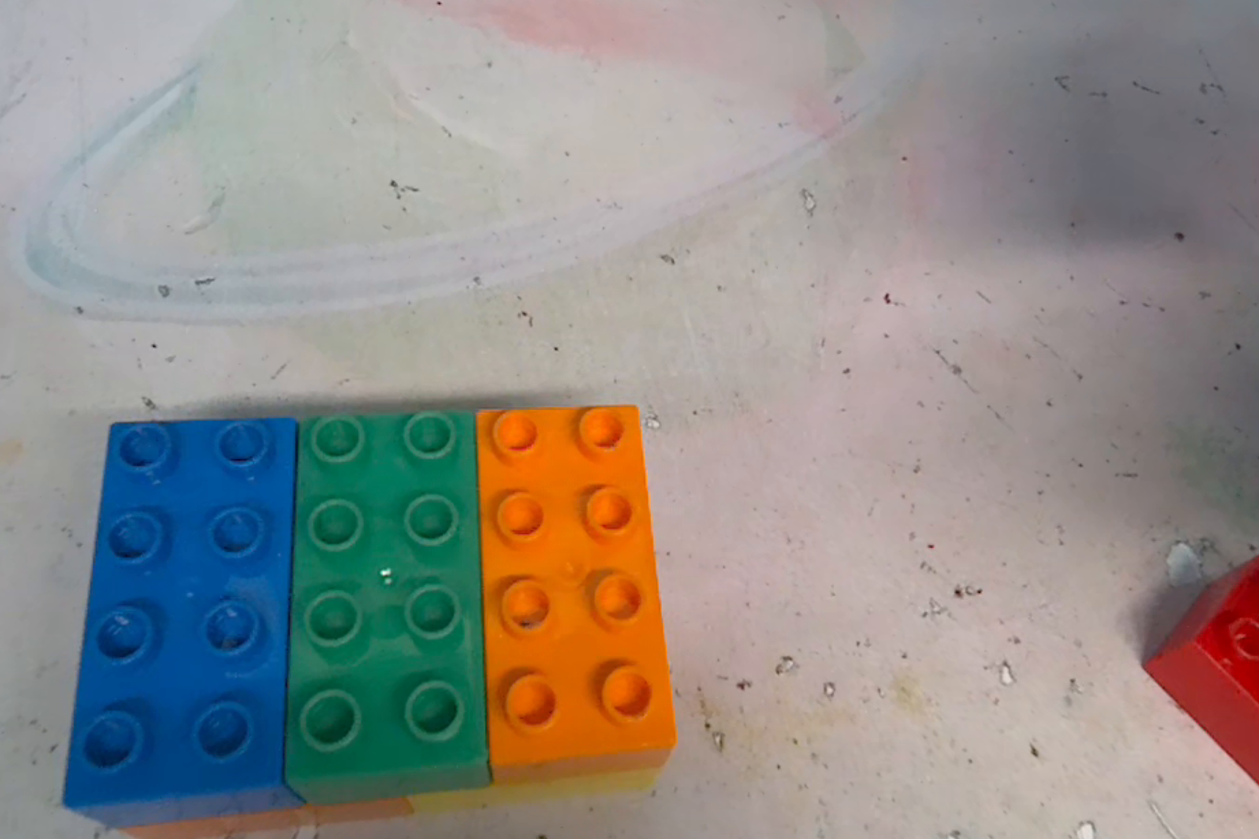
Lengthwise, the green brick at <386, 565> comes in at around 0.06 m.
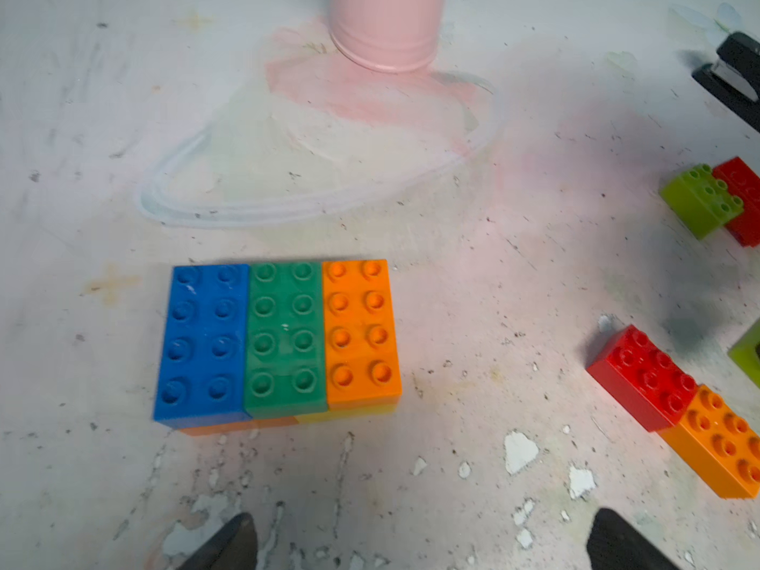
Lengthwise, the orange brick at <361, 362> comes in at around 0.06 m.
